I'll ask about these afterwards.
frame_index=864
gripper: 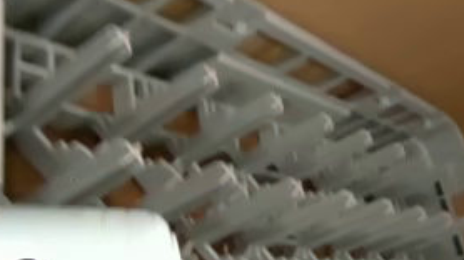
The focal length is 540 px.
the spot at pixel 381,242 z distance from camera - 46.7 cm
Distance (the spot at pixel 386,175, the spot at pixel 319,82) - 15.0 cm
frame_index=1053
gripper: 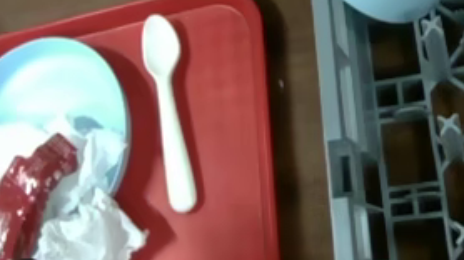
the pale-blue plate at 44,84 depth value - 48.9 cm
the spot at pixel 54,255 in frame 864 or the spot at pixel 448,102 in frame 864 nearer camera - the spot at pixel 54,255 in frame 864
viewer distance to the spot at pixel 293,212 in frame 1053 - 37.7 cm
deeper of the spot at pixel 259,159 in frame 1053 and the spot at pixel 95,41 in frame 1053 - the spot at pixel 95,41 in frame 1053
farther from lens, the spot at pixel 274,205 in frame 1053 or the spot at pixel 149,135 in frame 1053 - the spot at pixel 149,135 in frame 1053
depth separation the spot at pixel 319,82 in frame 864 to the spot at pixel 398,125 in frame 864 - 9.7 cm
